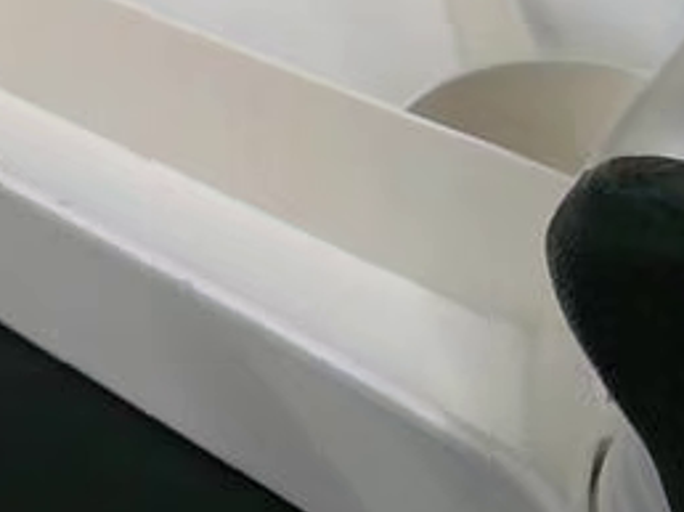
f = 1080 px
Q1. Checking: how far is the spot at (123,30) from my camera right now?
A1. In camera coordinates, the spot at (123,30) has a depth of 168 mm.

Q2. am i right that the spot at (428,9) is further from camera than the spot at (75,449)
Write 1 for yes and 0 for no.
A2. 1

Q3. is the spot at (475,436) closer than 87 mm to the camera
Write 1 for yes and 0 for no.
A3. 0

